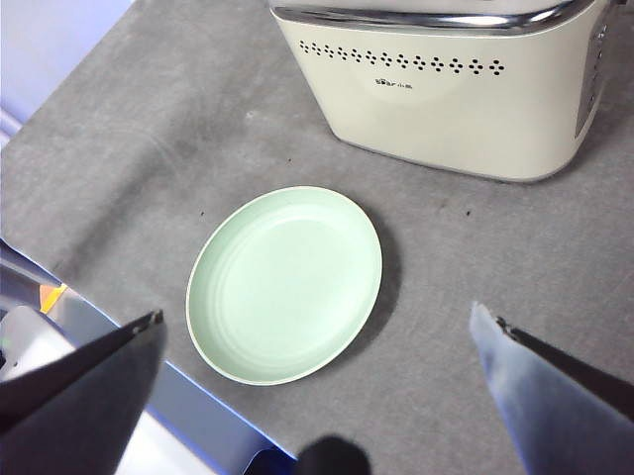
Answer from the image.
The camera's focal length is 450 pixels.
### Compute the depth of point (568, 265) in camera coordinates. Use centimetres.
The camera sees point (568, 265) at a depth of 35.6 cm.

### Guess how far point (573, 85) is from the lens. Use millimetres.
The camera sees point (573, 85) at a depth of 302 mm.

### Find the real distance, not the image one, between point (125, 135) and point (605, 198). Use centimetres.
Measured point to point, point (125, 135) and point (605, 198) are 60.8 cm apart.

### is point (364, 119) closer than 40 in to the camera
yes

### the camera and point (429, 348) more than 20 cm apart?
yes

